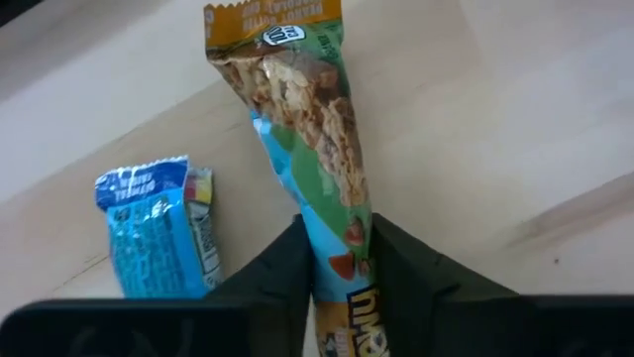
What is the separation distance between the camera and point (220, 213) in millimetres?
114

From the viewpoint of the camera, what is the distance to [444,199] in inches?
4.19

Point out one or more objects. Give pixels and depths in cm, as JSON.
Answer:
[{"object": "light blue granola bar", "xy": [317, 170], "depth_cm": 7.9}]

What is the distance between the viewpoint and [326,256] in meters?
0.08

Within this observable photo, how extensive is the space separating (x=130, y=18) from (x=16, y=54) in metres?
0.04

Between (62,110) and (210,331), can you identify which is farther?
(62,110)

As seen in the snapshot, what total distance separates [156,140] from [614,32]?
0.15 meters

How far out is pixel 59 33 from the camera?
0.364ft

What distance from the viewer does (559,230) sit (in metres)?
0.10

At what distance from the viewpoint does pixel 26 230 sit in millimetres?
122

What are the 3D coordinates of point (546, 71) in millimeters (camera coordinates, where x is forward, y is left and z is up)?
(99, -71, 32)

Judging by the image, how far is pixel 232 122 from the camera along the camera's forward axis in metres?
0.11

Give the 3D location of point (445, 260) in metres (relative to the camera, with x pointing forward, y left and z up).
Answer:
(0.074, -0.030, -0.019)

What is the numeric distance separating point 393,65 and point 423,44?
0.01 meters

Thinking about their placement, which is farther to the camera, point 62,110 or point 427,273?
point 62,110

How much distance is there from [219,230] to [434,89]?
0.284ft

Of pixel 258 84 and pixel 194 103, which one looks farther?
pixel 194 103

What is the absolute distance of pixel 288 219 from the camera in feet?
0.37
